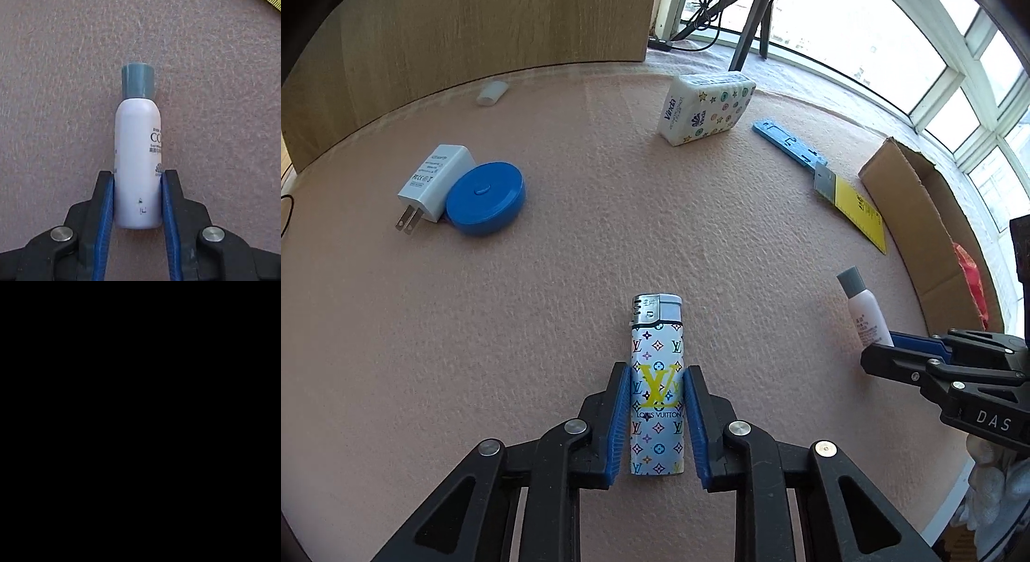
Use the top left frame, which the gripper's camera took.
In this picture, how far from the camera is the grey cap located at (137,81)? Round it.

12 cm

